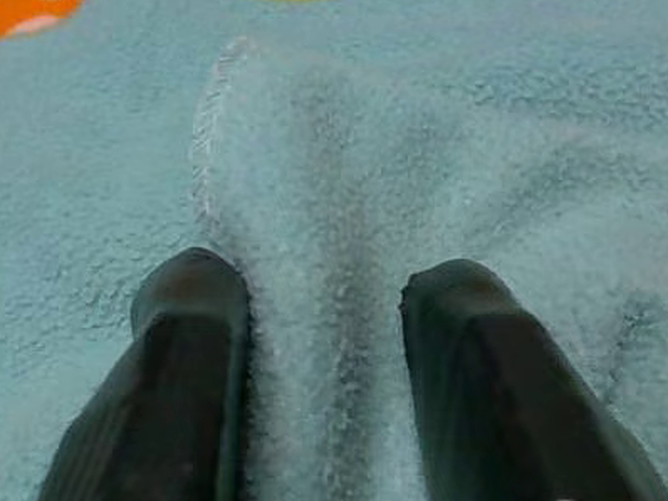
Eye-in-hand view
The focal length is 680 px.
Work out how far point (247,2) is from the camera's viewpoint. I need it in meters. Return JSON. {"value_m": 0.140}
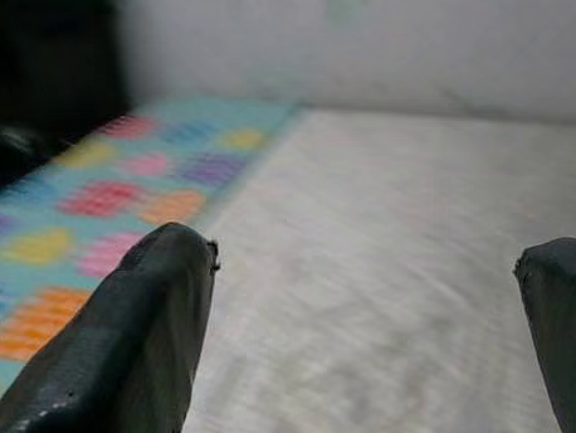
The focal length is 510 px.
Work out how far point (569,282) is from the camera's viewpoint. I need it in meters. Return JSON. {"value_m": 0.082}
